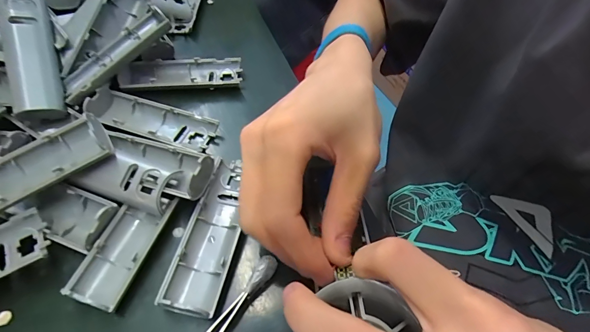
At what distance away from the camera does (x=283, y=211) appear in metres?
0.14

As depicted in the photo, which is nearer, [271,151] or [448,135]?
[271,151]

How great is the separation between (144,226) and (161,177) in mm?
38

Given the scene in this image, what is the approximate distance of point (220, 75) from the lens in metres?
0.30

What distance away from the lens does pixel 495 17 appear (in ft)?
0.71

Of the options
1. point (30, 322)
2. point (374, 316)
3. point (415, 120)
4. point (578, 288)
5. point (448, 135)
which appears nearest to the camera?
point (374, 316)

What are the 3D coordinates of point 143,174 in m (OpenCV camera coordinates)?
(-0.099, 0.006, 0.206)

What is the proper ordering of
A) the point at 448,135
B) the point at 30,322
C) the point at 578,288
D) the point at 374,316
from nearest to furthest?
the point at 374,316
the point at 30,322
the point at 578,288
the point at 448,135

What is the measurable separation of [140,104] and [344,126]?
0.19 metres

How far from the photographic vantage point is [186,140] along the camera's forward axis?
0.842ft

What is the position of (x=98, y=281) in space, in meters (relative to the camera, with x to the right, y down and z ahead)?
(-0.119, 0.070, 0.192)

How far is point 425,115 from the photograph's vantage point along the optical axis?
0.31 meters

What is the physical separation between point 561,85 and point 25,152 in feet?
1.06

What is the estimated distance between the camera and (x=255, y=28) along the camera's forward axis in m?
0.36

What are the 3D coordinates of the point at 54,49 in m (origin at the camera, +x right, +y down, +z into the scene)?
(-0.203, -0.098, 0.268)

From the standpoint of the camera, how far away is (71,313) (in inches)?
7.25

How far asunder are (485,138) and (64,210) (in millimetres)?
310

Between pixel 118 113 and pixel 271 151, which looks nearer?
pixel 271 151

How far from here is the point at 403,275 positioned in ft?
0.39

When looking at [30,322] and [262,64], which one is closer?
[30,322]

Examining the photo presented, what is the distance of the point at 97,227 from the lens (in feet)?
0.64

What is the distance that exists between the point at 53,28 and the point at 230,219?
22.8 centimetres

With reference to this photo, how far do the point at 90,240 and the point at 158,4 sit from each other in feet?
0.81
